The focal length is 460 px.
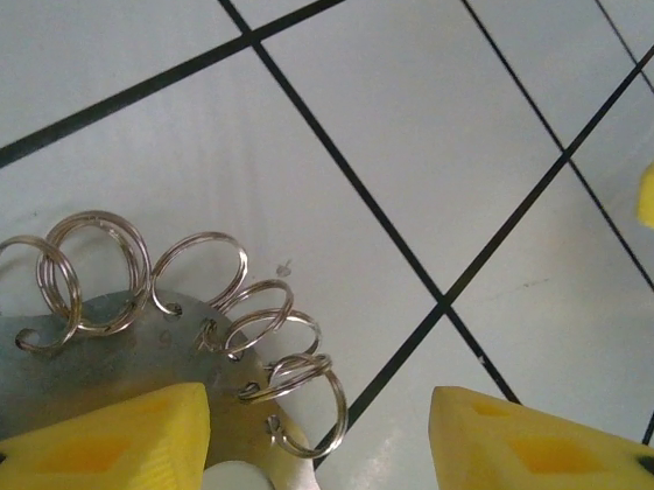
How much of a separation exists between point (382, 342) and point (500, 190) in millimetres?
79

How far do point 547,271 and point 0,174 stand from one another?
17.4 centimetres

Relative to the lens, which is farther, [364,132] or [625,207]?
[625,207]

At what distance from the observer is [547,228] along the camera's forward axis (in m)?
0.18

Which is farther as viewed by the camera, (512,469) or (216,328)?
(216,328)

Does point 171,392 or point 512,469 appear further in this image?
point 171,392

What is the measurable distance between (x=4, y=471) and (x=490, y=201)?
156 millimetres

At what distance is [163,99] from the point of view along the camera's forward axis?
0.384 ft

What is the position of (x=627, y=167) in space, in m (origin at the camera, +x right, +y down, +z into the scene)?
(0.142, -0.037, 0.220)

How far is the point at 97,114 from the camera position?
0.11 metres

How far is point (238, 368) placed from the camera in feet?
0.36

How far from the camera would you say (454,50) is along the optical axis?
178 mm

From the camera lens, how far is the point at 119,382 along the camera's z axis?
97 mm

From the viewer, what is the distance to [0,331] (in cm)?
9.0

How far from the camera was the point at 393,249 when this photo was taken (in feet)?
0.47

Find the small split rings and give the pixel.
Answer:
[192, 278]

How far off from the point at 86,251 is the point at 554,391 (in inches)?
6.09

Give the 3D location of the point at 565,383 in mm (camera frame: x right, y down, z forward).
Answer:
(85, 49, 167)
